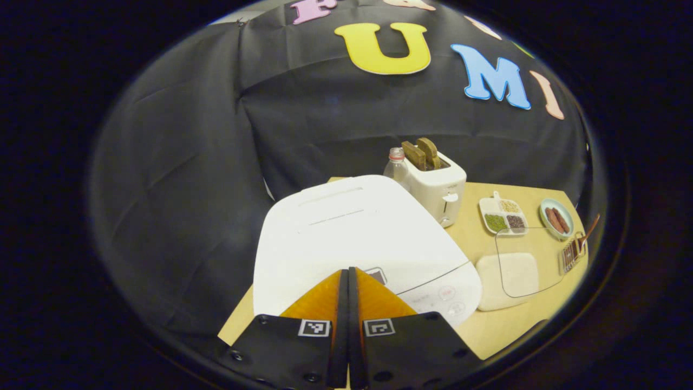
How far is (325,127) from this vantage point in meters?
0.660

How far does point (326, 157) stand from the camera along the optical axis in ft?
2.444

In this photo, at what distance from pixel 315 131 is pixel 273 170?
0.341 m

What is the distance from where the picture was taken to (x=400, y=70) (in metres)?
0.446

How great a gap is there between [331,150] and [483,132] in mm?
666

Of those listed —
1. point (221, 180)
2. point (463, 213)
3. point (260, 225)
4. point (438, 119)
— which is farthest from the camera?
point (260, 225)

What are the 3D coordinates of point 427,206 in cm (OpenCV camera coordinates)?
(19.4, 2.5, 38.4)

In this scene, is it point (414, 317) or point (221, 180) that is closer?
point (414, 317)

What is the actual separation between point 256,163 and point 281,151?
0.144m

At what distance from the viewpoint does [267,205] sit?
2.729 ft

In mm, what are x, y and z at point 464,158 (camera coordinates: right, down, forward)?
(489, -185, 586)

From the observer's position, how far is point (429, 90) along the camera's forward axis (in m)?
0.470

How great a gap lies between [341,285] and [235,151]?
0.786 m

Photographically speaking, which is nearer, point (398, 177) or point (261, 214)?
point (398, 177)

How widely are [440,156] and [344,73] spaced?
501 millimetres

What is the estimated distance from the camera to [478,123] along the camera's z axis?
0.475 m

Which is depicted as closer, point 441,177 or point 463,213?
point 441,177

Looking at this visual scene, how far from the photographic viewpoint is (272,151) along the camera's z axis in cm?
78.0

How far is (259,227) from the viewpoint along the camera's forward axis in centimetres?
77.8

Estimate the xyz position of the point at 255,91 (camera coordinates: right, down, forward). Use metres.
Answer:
(-0.443, -0.576, 0.594)

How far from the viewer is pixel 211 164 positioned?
0.534m

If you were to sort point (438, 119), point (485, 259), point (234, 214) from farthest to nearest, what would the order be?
point (234, 214) → point (438, 119) → point (485, 259)

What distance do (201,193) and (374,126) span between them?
748 millimetres
